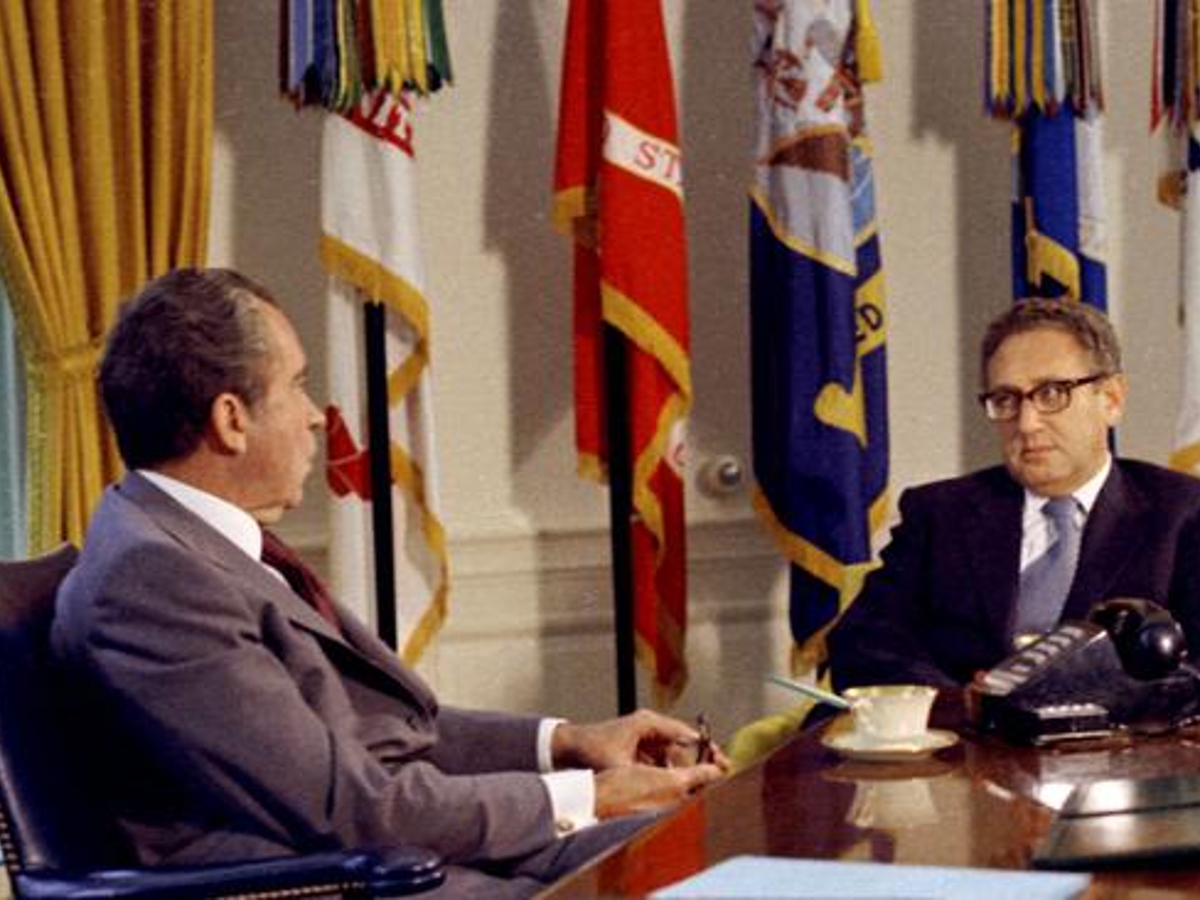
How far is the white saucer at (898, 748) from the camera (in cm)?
229.3
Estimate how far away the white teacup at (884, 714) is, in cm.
232.2
